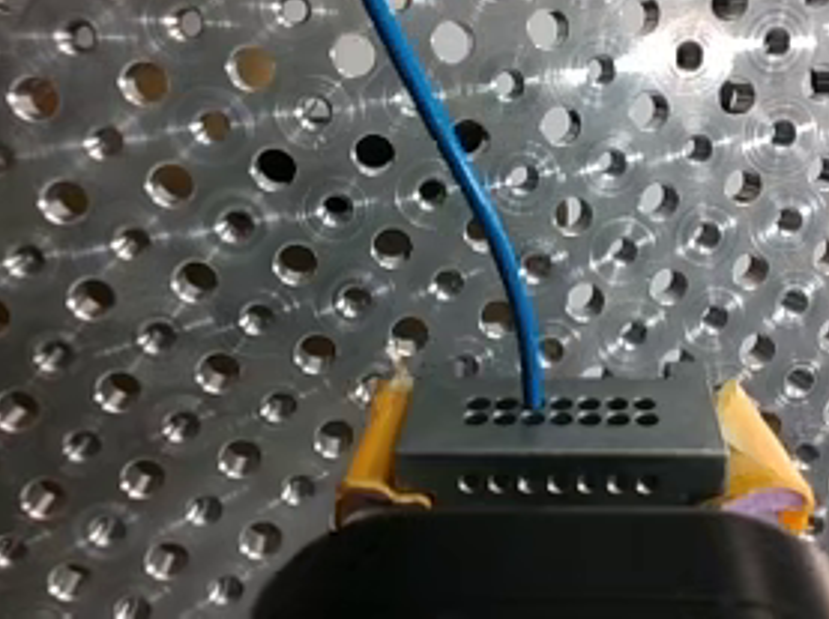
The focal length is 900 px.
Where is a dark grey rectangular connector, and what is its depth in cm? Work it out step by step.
Pixel: (621, 447)
Edge pixels: (399, 441), (722, 441)
Size in the image = 722 - 399 = 323 px
Physical size ≈ 4.3 cm
Depth = focal length * physical size / size in the image = 900 * 4.3 / 323 = 12.0 cm
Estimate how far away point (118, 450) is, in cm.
19.0
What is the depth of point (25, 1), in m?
0.167
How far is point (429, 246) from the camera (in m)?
0.193
